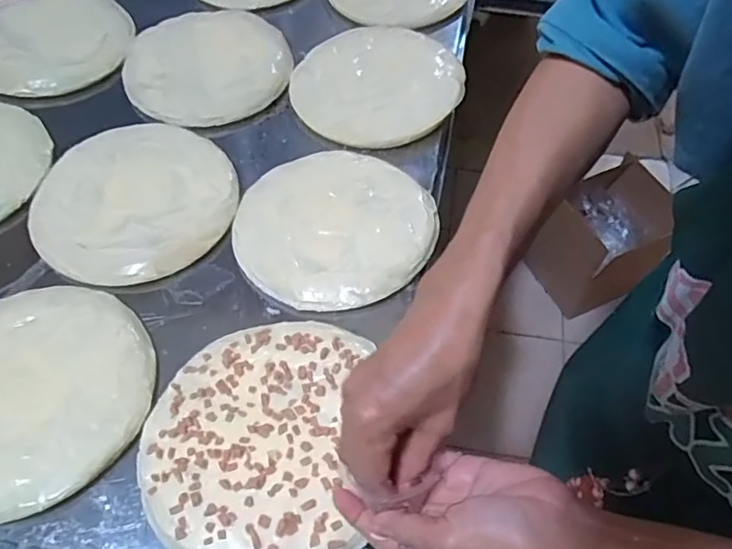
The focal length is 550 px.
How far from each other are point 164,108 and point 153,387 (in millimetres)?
355

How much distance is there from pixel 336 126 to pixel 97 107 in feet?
0.965

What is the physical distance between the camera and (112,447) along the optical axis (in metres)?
0.419

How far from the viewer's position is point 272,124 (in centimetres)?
65.9

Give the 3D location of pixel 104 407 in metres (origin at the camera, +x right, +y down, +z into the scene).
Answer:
(-0.209, 0.107, 0.435)

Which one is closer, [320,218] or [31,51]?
[320,218]

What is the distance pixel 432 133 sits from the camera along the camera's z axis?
2.079 feet

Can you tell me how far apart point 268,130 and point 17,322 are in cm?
33.1

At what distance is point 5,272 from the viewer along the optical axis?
53.4cm

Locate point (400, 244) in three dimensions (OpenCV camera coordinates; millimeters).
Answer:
(33, -29, 536)

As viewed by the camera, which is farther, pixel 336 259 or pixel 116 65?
pixel 116 65

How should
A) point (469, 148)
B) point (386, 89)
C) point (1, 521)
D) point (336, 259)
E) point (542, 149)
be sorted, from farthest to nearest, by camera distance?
point (469, 148) → point (386, 89) → point (336, 259) → point (1, 521) → point (542, 149)

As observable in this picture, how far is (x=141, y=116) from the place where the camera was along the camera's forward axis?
64.5cm

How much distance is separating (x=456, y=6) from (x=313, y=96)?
242mm

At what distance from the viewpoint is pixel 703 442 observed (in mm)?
334

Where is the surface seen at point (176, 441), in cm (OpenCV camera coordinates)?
(-14.6, 13.0, 41.9)

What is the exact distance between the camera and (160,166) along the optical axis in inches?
23.11

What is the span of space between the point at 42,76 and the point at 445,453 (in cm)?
64.9

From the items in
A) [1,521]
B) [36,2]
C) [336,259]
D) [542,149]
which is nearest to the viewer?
[542,149]

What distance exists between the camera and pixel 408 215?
557 mm

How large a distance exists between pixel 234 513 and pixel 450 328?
212mm

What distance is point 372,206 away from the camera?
0.564 meters

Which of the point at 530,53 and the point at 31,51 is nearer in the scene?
the point at 31,51
